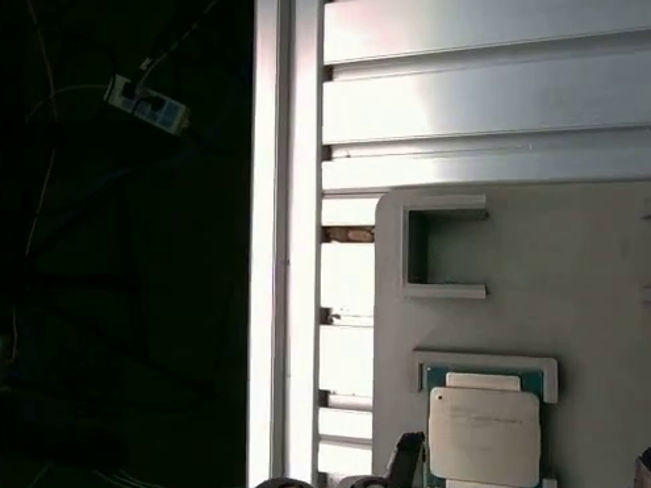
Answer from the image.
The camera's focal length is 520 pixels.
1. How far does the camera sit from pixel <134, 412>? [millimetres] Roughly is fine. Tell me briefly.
Somewhere near 1143 millimetres.
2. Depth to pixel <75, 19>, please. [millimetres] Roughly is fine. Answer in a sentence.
Its depth is about 1274 millimetres.
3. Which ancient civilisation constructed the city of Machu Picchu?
Machu Picchu was constructed by the Inca civilisation.
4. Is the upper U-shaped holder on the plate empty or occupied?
It is empty.
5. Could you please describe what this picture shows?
The picture shows a top-down view of a slotted metal work surface bearing a grey plate with raised holders, one of which contains a processor-like chip, beside a dark area where a power strip and cables are visible.
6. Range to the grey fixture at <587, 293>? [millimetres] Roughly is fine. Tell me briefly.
Somewhere near 195 millimetres.
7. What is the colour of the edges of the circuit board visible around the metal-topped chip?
The visible edges of the circuit board are green.
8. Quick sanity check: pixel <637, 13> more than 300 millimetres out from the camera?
Nope.
